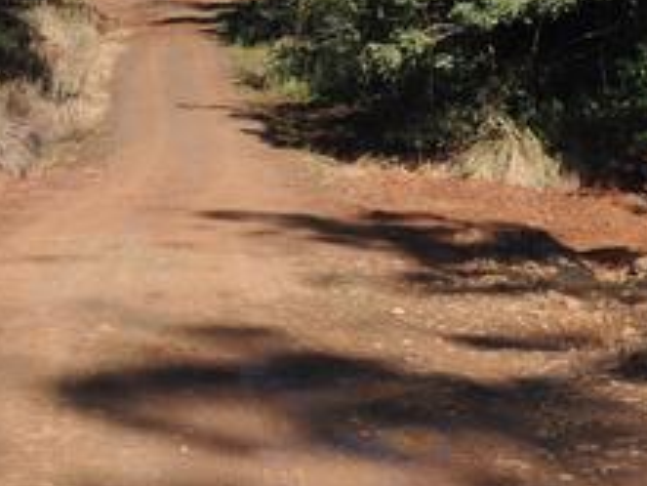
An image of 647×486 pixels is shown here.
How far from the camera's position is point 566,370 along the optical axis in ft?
28.0

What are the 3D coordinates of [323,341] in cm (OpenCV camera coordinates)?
(-1, 61, 912)

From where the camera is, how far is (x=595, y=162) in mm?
19960

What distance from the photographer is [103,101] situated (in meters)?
30.0

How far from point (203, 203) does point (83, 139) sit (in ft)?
27.9

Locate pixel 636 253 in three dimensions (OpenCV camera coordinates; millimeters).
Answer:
(2915, 91, 14085)

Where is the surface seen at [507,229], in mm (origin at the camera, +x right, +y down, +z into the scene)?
(1826, -136, 14846)

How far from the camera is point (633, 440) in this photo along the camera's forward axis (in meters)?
7.14

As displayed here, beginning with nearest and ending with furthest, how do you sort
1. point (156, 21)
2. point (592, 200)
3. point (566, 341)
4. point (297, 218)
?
1. point (566, 341)
2. point (297, 218)
3. point (592, 200)
4. point (156, 21)

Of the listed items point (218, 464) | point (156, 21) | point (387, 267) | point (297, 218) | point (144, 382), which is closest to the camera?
point (218, 464)

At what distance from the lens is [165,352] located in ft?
28.2

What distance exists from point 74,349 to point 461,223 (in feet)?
24.6

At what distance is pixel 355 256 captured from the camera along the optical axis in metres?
12.6

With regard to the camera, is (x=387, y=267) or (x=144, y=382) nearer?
(x=144, y=382)

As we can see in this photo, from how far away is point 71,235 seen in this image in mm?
13151

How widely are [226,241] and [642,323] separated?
4.63 metres

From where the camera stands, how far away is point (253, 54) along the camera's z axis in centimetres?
4021

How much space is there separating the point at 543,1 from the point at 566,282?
836cm

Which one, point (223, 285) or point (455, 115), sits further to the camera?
point (455, 115)

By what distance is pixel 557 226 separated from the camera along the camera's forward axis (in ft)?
51.7

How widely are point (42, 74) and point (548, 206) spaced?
46.9 feet

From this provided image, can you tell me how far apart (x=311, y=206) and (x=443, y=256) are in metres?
4.06

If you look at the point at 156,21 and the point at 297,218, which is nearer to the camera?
the point at 297,218
